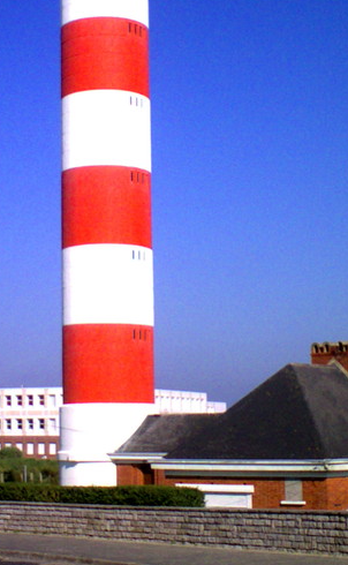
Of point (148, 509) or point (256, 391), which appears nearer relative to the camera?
point (148, 509)

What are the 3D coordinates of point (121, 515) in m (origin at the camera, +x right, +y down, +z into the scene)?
(-1.26, 5.59, 24.60)

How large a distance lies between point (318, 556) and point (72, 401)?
753 inches

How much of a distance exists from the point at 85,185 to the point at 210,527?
59.3ft

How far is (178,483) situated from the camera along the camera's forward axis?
3385 cm

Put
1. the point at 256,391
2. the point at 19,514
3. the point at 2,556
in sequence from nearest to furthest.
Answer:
the point at 2,556
the point at 19,514
the point at 256,391

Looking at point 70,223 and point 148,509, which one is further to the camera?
point 70,223

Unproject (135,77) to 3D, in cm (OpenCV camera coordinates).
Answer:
(-150, -789, 3836)

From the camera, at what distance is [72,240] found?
37.9 m

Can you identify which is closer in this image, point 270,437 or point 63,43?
point 270,437

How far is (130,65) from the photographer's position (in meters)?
38.2

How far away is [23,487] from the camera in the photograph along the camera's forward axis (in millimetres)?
29704

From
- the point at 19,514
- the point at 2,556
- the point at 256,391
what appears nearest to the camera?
the point at 2,556

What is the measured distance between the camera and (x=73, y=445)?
37989 millimetres

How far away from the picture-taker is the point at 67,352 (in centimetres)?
3807

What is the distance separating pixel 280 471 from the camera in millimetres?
30944

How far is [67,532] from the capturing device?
26.0m

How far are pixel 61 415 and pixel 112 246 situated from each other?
6794 millimetres

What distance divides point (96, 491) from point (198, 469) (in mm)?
6376

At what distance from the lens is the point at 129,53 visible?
38.2 m

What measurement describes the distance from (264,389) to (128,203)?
863cm

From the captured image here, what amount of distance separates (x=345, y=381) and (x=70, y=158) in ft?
43.2

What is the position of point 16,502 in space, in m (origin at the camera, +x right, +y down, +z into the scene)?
(-4.31, 6.00, 28.10)
